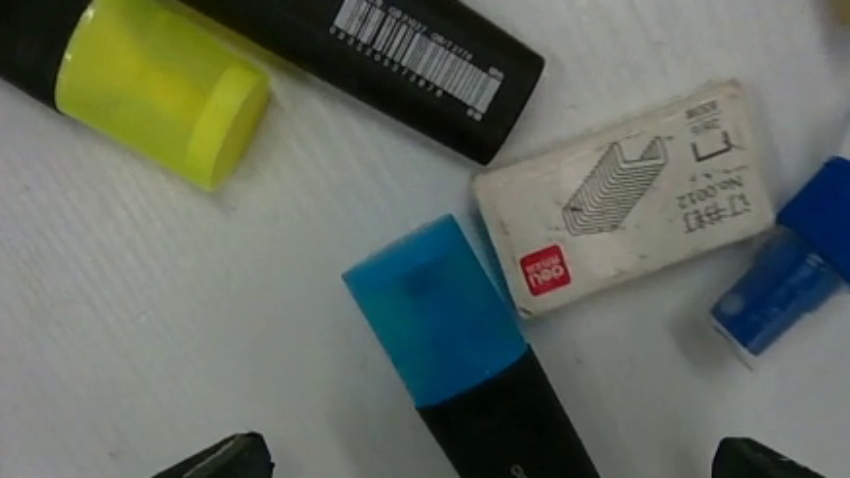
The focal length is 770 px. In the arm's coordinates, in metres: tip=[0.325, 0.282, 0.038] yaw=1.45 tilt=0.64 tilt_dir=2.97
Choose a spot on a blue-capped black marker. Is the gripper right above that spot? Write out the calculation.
Blue-capped black marker: pixel (486, 400)
Spot straight below the gripper: (485, 435)
Error right in the image ≈ 0.000 m
Error up in the image ≈ 0.008 m
Image right, in the arm's axes = (cos(yaw), sin(yaw)) = (cos(1.45), sin(1.45)) = (0.121, 0.993)
Image up, in the arm's axes = (-sin(yaw), cos(yaw)) = (-0.993, 0.121)
Move = error right * image right + error up * image up = 0.000 * (0.121, 0.993) + 0.008 * (-0.993, 0.121) = (-0.008, 0.001) m
New position = tip + move = (0.325, 0.282) + (-0.008, 0.001) = (0.317, 0.283) m
Distance to move = sqrt((-0.008)^2 + 0.001^2) = 0.008 m
Lined up (within 0.02 m)? 0.008 < 0.02, so yes
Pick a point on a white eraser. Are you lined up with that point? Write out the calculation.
White eraser: pixel (659, 190)
Spot straight below the gripper: (485, 435)
Error right in the image ≈ 0.033 m
Error up in the image ≈ 0.049 m
Image right, in the arm's axes = (cos(yaw), sin(yaw)) = (cos(1.45), sin(1.45)) = (0.121, 0.993)
Image up, in the arm's axes = (-sin(yaw), cos(yaw)) = (-0.993, 0.121)
Move = error right * image right + error up * image up = 0.033 * (0.121, 0.993) + 0.049 * (-0.993, 0.121) = (-0.045, 0.039) m
New position = tip + move = (0.325, 0.282) + (-0.045, 0.039) = (0.280, 0.321) m
Distance to move = sqrt((-0.045)^2 + 0.039^2) = 0.060 m
Lined up (within 0.02 m)? 0.060 >= 0.02, so no
